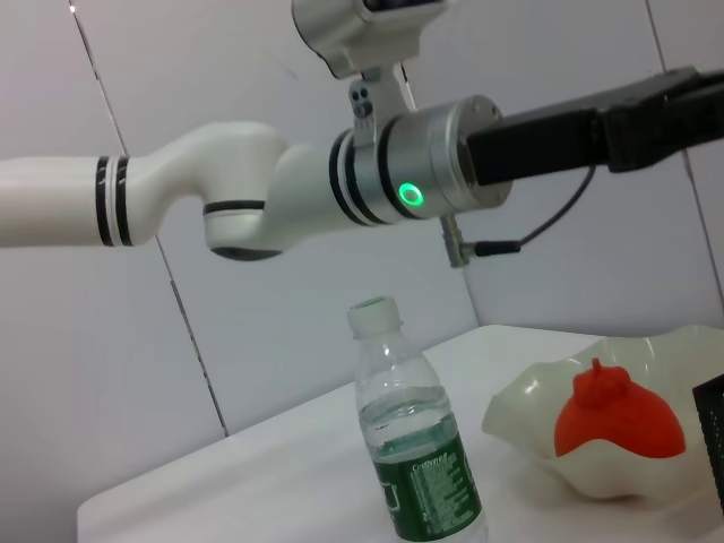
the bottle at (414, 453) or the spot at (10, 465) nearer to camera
bottle at (414, 453)
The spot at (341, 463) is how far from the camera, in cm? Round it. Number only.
67
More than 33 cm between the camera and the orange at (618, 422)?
Yes.
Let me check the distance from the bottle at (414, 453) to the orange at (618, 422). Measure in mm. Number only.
143
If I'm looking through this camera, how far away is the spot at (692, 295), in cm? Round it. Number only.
69
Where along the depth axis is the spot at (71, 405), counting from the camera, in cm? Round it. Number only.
80
